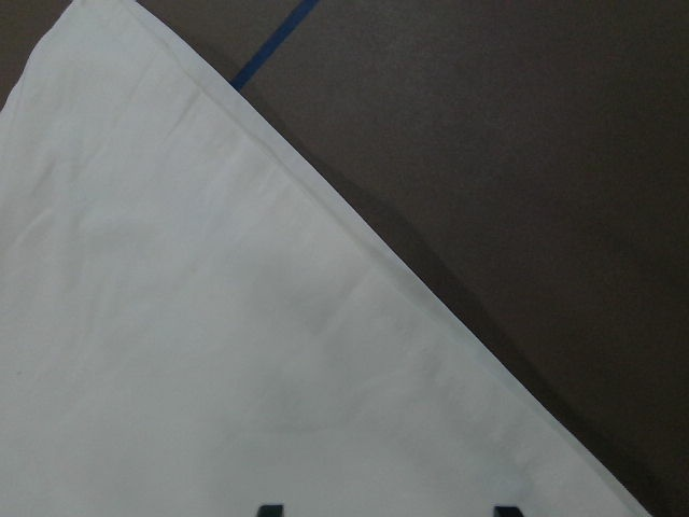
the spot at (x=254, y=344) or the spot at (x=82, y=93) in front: The spot at (x=254, y=344)
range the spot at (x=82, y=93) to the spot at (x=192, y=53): 10 centimeters
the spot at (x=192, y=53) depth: 33 centimeters
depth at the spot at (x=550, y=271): 21 centimeters
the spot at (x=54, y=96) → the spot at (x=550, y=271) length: 37 centimeters
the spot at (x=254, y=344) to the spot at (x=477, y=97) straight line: 17 centimeters
